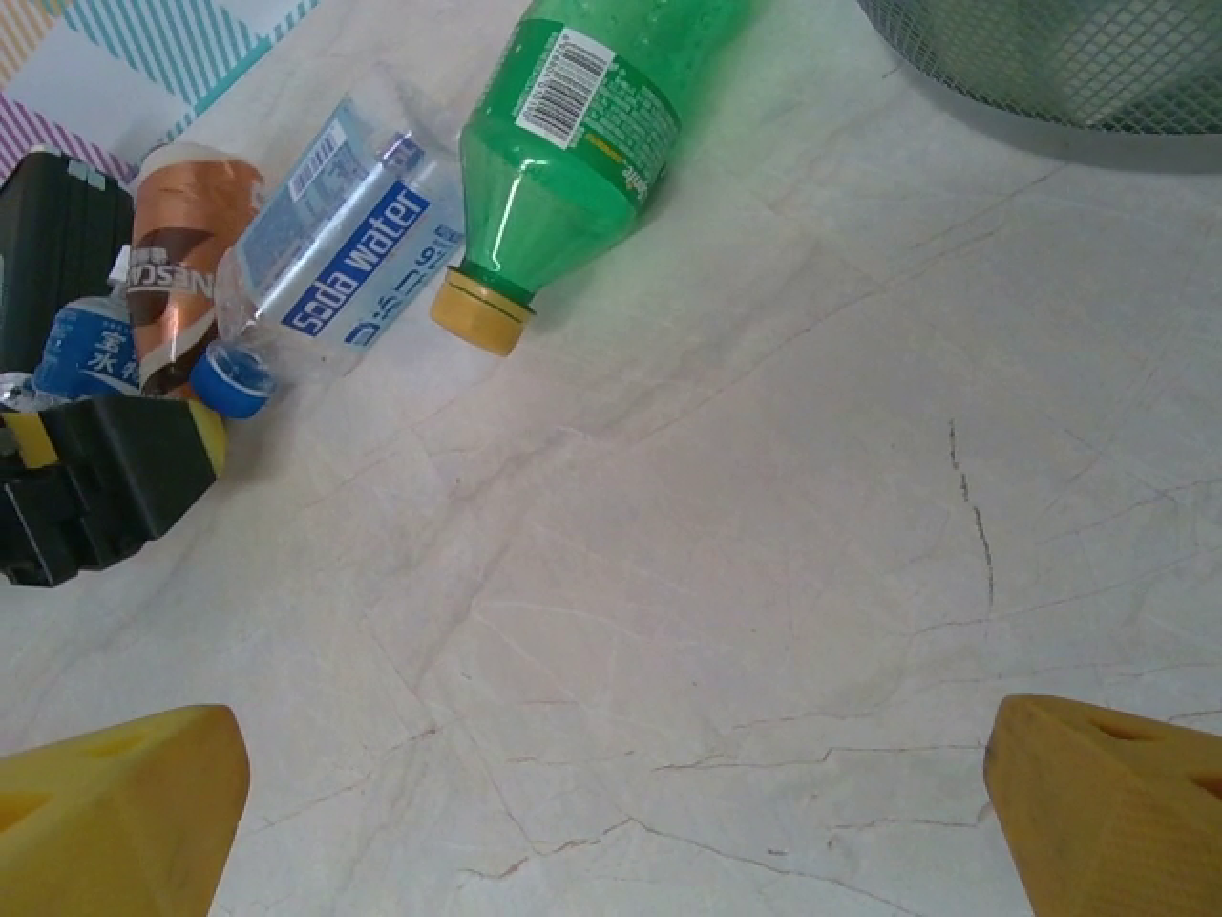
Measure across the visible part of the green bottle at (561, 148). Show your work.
Physical span ≈ 6.0 cm
Opposite edges: (476, 105), (652, 194)
Apparent span = sqrt((652 - 476)^2 + (194 - 105)^2) = 197 px
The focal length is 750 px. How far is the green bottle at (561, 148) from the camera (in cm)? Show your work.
Distance from the camera = focal length * physical span / apparent span = 750 * 6.0 / 197 = 22.8 cm
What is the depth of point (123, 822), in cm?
7.1
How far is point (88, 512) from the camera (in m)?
0.28
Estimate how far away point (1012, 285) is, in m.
0.18
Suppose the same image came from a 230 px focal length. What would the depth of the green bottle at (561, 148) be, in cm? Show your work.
Distance from the camera = focal length * physical span / apparent span = 230 * 6.0 / 197 = 7.0 cm
